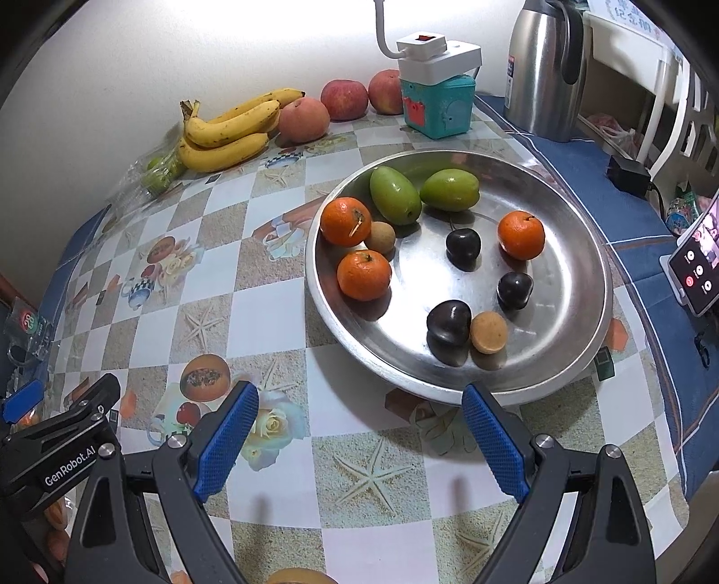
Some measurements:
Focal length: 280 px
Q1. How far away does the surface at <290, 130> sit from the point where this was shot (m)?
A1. 0.309 m, roughly.

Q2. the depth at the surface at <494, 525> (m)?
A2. About 0.113 m from the camera.

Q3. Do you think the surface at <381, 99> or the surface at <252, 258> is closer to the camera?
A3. The surface at <252, 258> is in front.

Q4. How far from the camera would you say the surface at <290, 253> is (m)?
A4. Estimated at 0.235 m.

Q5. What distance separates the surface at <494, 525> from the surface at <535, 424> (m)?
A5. I get 0.070 m.

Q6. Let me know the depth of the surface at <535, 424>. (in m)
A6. 0.138 m.

